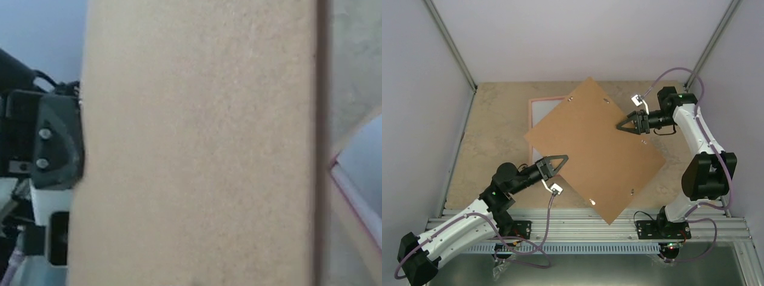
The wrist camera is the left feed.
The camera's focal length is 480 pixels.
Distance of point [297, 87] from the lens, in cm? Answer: Estimated at 7.3 cm.
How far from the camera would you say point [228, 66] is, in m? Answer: I'd say 0.100 m.
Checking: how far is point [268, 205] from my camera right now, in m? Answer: It's about 0.079 m away.
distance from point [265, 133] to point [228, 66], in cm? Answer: It's about 2.3 cm.
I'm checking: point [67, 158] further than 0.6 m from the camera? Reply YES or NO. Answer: NO
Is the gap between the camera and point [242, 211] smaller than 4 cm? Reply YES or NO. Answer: NO
